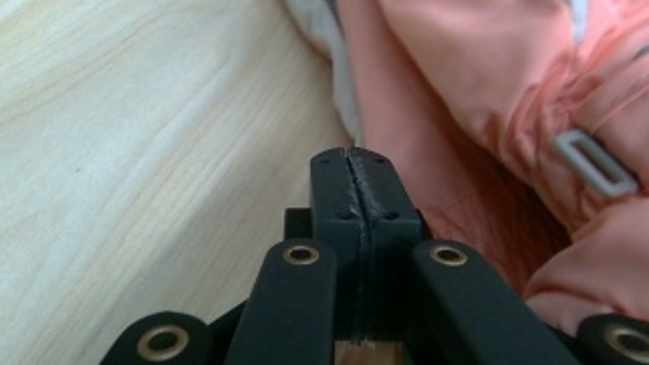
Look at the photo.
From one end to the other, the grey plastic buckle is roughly 0.018 m.
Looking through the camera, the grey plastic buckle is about 0.098 m away.
